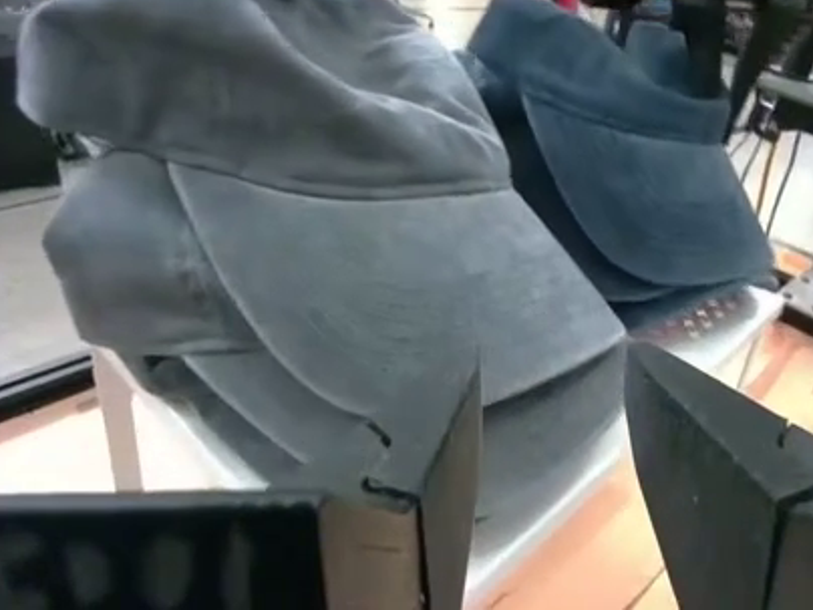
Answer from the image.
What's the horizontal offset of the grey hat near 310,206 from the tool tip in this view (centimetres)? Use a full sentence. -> Measured left/right from the fingertips, the grey hat near 310,206 sits 7.0 centimetres to the left.
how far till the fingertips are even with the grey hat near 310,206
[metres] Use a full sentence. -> Projected onto the approach axis, the distance from the fingertips to the grey hat near 310,206 comes to 0.105 metres.
